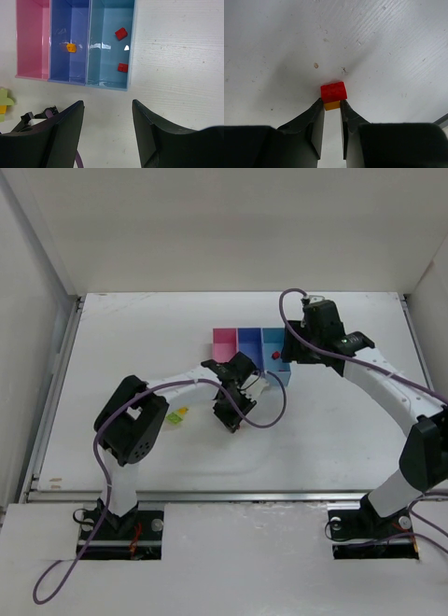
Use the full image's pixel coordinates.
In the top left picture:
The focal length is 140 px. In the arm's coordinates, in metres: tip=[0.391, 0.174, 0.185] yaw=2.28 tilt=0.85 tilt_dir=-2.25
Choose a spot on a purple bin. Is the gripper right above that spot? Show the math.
Purple bin: at (79, 24)
Going straight down, the gripper lands at: (125, 90)
Error right in the image ≈ -0.100 m
Error up in the image ≈ 0.146 m
Image right, in the arm's axes = (cos(yaw), sin(yaw)) = (cos(2.28), sin(2.28)) = (-0.651, 0.759)
Image up, in the arm's axes = (-sin(yaw), cos(yaw)) = (-0.759, -0.651)
Move = error right · image right + error up · image up = -0.100 · (-0.651, 0.759) + 0.146 · (-0.759, -0.651) = (-0.046, -0.171) m
Goal = tip + move = (0.391, 0.174) + (-0.046, -0.171) = (0.345, 0.003) m
Length of the move = √((-0.046)² + (-0.171)²) = 0.177 m
Lined up (within 0.02 m)? 0.177 ≥ 0.02, so no
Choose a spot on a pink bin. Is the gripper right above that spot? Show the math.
Pink bin: at (31, 42)
Going straight down, the gripper lands at: (125, 90)
Error right in the image ≈ -0.196 m
Error up in the image ≈ 0.108 m
Image right, in the arm's axes = (cos(yaw), sin(yaw)) = (cos(2.28), sin(2.28)) = (-0.651, 0.759)
Image up, in the arm's axes = (-sin(yaw), cos(yaw)) = (-0.759, -0.651)
Move = error right · image right + error up · image up = -0.196 · (-0.651, 0.759) + 0.108 · (-0.759, -0.651) = (0.046, -0.219) m
Goal = tip + move = (0.391, 0.174) + (0.046, -0.219) = (0.437, -0.045) m
Length of the move = √(0.046² + (-0.219)²) = 0.224 m
Lined up (within 0.02 m)? 0.224 ≥ 0.02, so no
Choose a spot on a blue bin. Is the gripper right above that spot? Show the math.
Blue bin: at (105, 70)
Going straight down, the gripper lands at: (125, 90)
Error right in the image ≈ -0.042 m
Error up in the image ≈ 0.044 m
Image right, in the arm's axes = (cos(yaw), sin(yaw)) = (cos(2.28), sin(2.28)) = (-0.651, 0.759)
Image up, in the arm's axes = (-sin(yaw), cos(yaw)) = (-0.759, -0.651)
Move = error right · image right + error up · image up = -0.042 · (-0.651, 0.759) + 0.044 · (-0.759, -0.651) = (-0.006, -0.061) m
Goal = tip + move = (0.391, 0.174) + (-0.006, -0.061) = (0.385, 0.113) m
Length of the move = √((-0.006)² + (-0.061)²) = 0.061 m
Lined up (within 0.02 m)? 0.061 ≥ 0.02, so no
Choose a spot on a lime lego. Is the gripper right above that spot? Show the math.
Lime lego: at (6, 100)
Going straight down, the gripper lands at: (125, 90)
Error right in the image ≈ -0.292 m
Error up in the image ≈ -0.026 m
Image right, in the arm's axes = (cos(yaw), sin(yaw)) = (cos(2.28), sin(2.28)) = (-0.651, 0.759)
Image up, in the arm's axes = (-sin(yaw), cos(yaw)) = (-0.759, -0.651)
Move = error right · image right + error up · image up = -0.292 · (-0.651, 0.759) + (-0.026) · (-0.759, -0.651) = (0.210, -0.205) m
Goal = tip + move = (0.391, 0.174) + (0.210, -0.205) = (0.601, -0.031) m
Length of the move = √(0.210² + (-0.205)²) = 0.293 m
Lined up (within 0.02 m)? 0.293 ≥ 0.02, so no
